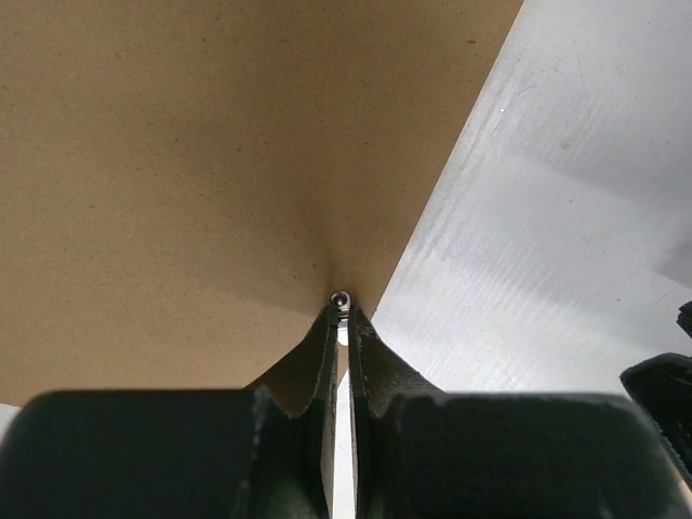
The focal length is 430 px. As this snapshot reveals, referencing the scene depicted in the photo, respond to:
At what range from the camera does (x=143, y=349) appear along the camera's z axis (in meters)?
0.171

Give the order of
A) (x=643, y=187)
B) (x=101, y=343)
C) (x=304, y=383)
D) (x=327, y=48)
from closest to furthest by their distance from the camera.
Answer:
(x=304, y=383) → (x=327, y=48) → (x=643, y=187) → (x=101, y=343)

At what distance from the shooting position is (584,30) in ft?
0.357

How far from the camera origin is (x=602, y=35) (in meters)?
0.109

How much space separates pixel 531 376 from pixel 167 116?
165mm

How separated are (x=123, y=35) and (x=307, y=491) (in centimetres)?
11.5

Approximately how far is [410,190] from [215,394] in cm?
10.8

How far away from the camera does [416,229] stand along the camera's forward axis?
0.141 metres

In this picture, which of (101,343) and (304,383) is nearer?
(304,383)

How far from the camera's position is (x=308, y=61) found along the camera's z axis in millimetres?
112

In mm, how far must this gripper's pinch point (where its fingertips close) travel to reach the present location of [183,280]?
58

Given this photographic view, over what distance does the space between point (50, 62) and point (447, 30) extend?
0.106 metres

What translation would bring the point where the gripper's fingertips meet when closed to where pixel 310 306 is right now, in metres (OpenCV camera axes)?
(-0.012, -0.002, 0.007)

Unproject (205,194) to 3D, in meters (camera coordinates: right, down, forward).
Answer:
(-0.044, -0.022, 0.134)

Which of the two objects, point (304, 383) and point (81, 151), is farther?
point (81, 151)

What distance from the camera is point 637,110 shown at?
0.119m

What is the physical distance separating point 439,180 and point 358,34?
1.88 inches

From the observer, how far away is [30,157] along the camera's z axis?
0.129 m

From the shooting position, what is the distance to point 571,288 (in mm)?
152

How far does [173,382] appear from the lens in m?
0.181

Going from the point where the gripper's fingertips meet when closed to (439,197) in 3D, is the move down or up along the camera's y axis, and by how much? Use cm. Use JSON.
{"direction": "up", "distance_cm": 3.8}

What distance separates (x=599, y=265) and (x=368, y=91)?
0.100 m

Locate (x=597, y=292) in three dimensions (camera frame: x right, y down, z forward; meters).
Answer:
(0.091, 0.010, 0.153)

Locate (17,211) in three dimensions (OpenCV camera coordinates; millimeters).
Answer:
(-108, -17, 139)

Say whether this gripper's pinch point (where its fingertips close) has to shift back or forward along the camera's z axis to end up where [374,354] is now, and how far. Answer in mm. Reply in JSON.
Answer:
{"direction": "back", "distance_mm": 50}

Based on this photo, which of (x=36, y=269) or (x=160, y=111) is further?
(x=36, y=269)

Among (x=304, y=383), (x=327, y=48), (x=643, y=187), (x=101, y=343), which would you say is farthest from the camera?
(x=101, y=343)
